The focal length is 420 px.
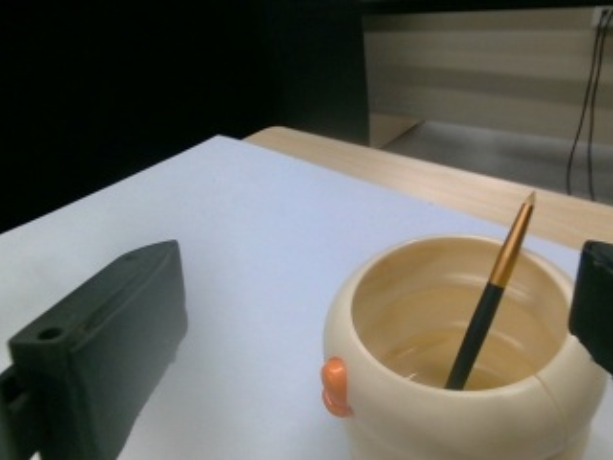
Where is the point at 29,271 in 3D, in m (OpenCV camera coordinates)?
(-0.272, 0.041, 0.431)

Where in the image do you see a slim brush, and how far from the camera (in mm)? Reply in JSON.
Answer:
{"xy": [489, 288], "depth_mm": 161}

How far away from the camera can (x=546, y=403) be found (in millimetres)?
116

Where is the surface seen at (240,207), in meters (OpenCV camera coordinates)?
(-0.069, -0.024, 0.451)

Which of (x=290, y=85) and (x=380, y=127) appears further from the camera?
(x=380, y=127)

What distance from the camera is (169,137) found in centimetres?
90.9

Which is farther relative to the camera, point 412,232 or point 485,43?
point 485,43

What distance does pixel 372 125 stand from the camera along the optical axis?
1.96 metres

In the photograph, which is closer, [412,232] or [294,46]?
[412,232]

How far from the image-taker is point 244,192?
18.80 inches

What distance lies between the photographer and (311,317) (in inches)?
11.67

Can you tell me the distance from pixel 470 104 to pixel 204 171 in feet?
4.03

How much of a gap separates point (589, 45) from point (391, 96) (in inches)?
29.40

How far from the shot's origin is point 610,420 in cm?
19.3

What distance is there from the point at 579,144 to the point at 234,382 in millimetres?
1436

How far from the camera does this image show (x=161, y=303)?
8.0 centimetres

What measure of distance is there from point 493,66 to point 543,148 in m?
0.43

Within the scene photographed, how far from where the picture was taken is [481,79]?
1.39 meters
